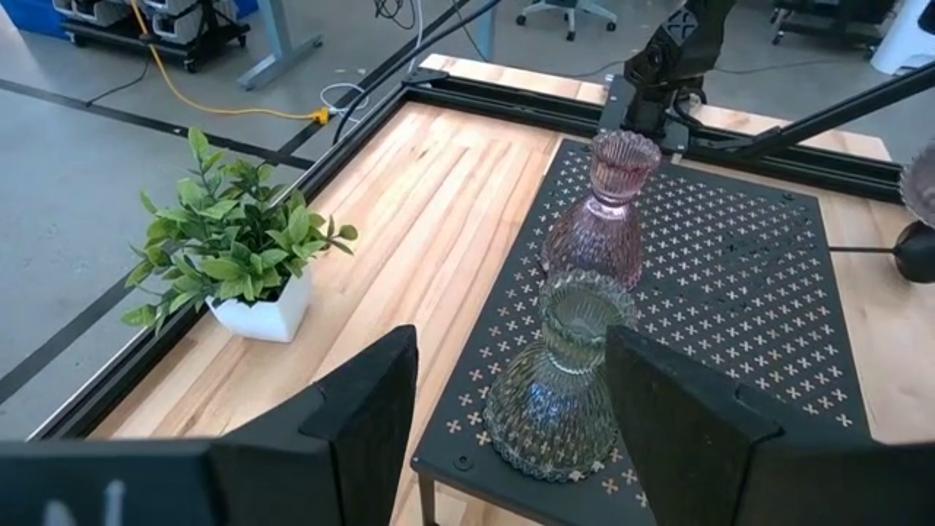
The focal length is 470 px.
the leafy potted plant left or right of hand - Left.
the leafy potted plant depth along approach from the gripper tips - 9.3 inches.
